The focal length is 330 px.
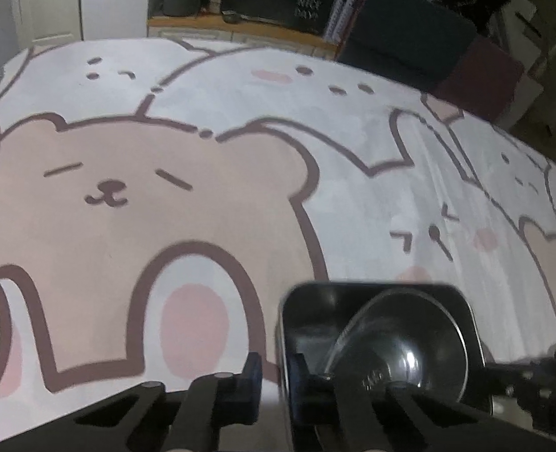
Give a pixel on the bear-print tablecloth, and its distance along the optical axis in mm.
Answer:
(144, 209), 238 mm

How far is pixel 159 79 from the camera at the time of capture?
0.344 meters

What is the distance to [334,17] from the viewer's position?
1.656 meters

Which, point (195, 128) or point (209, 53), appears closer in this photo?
point (195, 128)

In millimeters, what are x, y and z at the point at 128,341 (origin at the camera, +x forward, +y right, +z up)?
(180, -93, -68)

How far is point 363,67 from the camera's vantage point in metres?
1.063

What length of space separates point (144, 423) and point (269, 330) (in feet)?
0.474

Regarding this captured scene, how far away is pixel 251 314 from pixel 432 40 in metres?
1.123

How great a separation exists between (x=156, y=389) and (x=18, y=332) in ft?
0.517

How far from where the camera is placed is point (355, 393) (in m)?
0.084

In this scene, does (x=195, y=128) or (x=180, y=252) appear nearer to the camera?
(x=180, y=252)

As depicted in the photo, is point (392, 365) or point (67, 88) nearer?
point (392, 365)

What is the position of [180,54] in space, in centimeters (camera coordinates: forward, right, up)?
(38.7, -12.6, 23.2)

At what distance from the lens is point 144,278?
0.678ft

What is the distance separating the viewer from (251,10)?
167.9 centimetres

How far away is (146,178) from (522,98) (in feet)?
8.721

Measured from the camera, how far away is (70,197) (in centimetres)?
23.0

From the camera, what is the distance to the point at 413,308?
0.620ft
